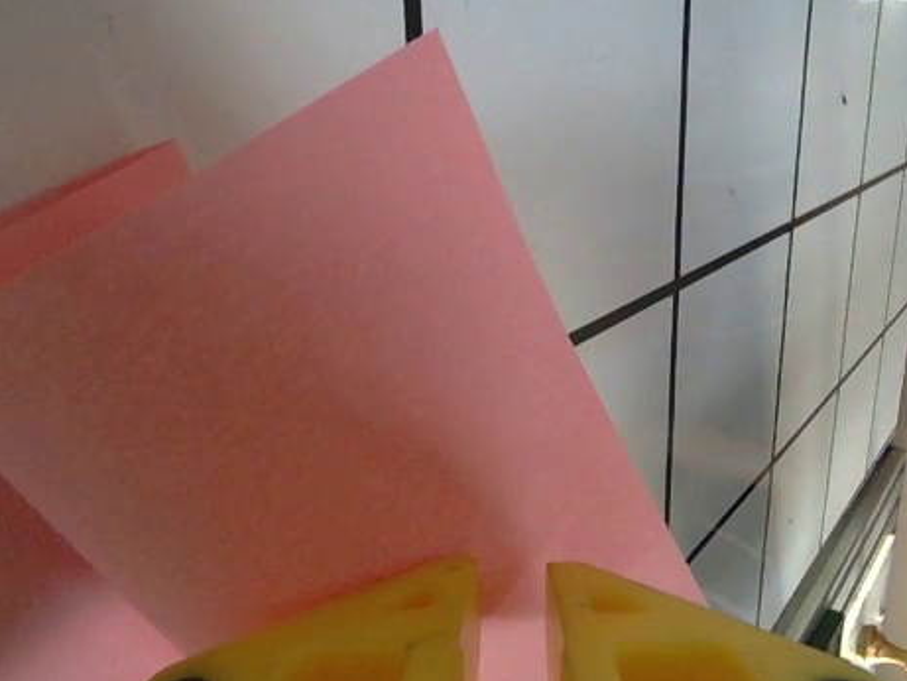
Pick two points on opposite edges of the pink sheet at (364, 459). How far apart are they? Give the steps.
True size ≈ 5.6 cm
Opposite edges: (109, 579), (578, 360)
Apparent size = √((578 − 109)² + (579 − 360)²) = 518 px
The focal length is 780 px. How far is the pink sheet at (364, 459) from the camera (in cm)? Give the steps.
Distance from the camera = focal length × true size / apparent size = 780 × 5.6 / 518 = 8.4 cm
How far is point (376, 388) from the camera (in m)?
0.083
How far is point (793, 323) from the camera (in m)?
0.315
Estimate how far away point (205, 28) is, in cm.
9.5
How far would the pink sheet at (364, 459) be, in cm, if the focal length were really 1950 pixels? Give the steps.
Distance from the camera = focal length × true size / apparent size = 1950 × 5.6 / 518 = 21.1 cm
